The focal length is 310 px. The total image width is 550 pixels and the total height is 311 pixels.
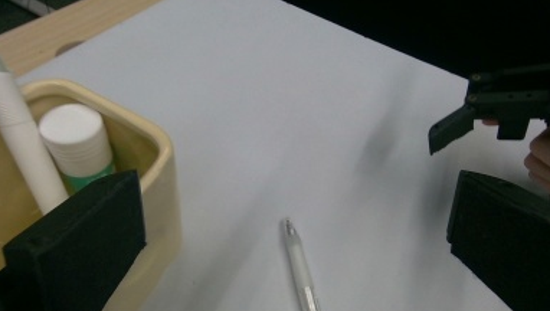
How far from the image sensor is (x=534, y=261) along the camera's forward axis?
0.213ft

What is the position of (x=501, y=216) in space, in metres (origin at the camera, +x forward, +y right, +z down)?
(0.071, 0.052, 0.014)

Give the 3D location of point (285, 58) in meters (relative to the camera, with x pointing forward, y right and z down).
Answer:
(0.376, 0.013, -0.116)

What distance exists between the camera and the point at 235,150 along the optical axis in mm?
281

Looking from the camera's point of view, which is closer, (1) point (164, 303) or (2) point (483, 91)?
(1) point (164, 303)

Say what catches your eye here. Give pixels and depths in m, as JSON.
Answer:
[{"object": "white-capped green stick", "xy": [77, 141], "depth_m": 0.135}, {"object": "white tube", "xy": [13, 131], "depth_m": 0.127}]

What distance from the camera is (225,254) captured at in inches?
8.85

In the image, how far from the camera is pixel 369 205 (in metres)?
0.27

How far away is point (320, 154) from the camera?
297mm

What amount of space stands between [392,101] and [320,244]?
20.5cm

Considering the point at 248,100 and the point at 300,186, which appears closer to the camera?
the point at 300,186

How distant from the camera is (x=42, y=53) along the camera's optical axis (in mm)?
336

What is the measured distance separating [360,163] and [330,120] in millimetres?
57

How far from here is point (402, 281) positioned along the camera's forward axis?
238 millimetres

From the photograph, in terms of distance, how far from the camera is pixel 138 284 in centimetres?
17.0

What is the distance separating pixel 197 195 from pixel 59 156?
11.9 cm

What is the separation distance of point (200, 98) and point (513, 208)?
28.2 cm

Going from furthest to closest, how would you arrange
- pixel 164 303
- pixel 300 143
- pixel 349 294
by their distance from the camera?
pixel 300 143 → pixel 349 294 → pixel 164 303
